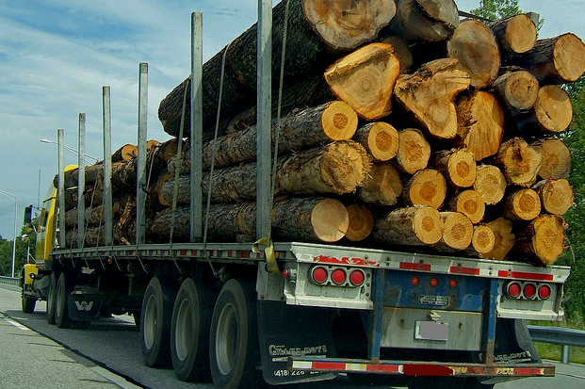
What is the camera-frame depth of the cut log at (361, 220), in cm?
757.4
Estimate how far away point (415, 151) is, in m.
7.500
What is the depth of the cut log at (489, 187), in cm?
795.3
